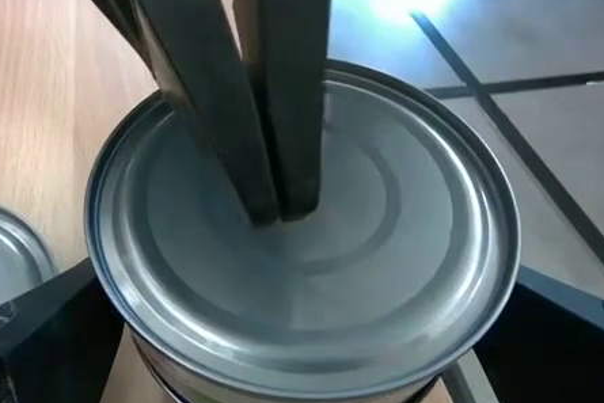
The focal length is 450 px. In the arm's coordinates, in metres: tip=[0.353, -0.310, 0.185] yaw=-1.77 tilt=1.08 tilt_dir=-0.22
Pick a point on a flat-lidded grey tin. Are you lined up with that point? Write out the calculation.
Flat-lidded grey tin: pixel (302, 318)
Spot straight below the gripper: (304, 273)
Error right in the picture ≈ -0.004 m
Error up in the picture ≈ -0.024 m
Picture right, in the arm's axes = (cos(yaw), sin(yaw)) = (cos(-1.77), sin(-1.77)) = (-0.198, -0.980)
Picture up, in the arm's axes = (-sin(yaw), cos(yaw)) = (0.980, -0.198)
Move = error right · picture right + error up · picture up = -0.004 · (-0.198, -0.980) + (-0.024) · (0.980, -0.198) = (-0.023, 0.009) m
New position = tip + move = (0.353, -0.310) + (-0.023, 0.009) = (0.330, -0.301) m
Length of the move = √((-0.023)² + 0.009²) = 0.025 m
Lined up (within 0.02 m)? 0.025 ≥ 0.02, so no
